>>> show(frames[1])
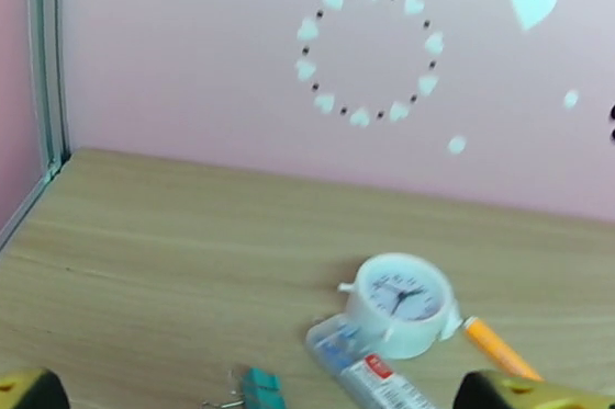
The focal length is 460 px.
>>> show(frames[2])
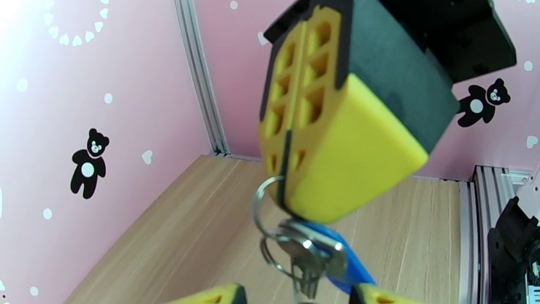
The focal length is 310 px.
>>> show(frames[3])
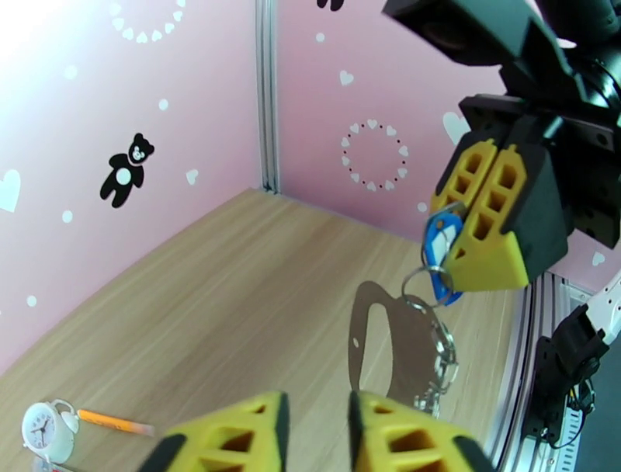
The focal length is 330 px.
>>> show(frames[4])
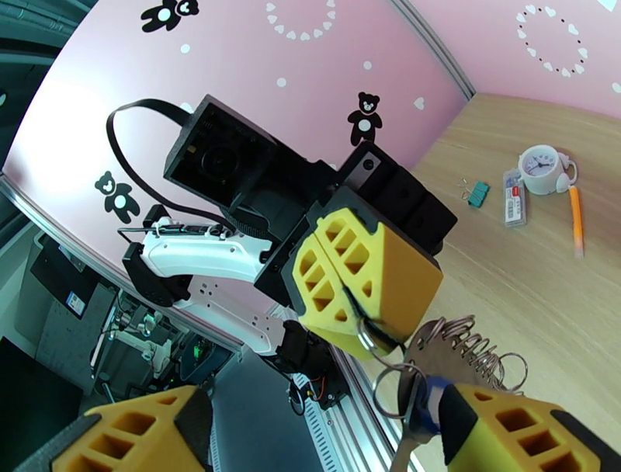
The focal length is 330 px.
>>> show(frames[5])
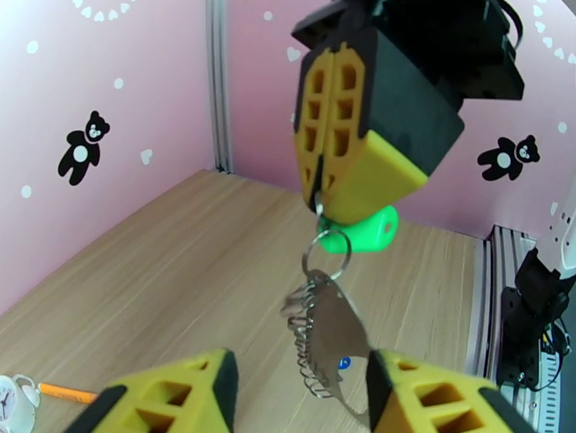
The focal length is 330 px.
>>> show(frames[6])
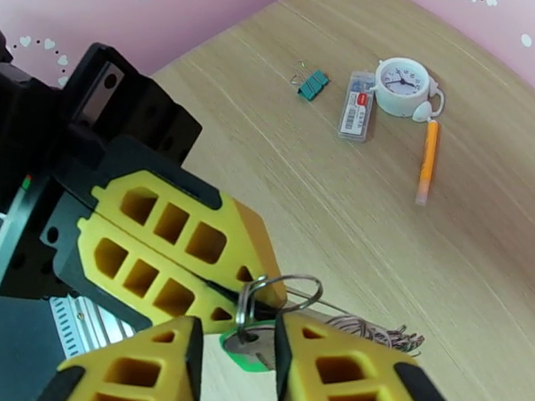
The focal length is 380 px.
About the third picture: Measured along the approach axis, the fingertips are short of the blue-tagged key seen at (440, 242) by 55 millimeters.
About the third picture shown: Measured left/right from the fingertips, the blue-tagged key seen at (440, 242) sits 49 millimeters to the right.
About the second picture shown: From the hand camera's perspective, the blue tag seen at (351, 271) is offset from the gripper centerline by 10 millimeters up.
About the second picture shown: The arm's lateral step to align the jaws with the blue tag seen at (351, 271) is 15 millimeters to the right.
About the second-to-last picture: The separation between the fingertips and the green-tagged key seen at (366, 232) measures 62 millimeters.
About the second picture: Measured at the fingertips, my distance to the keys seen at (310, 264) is 14 millimeters.
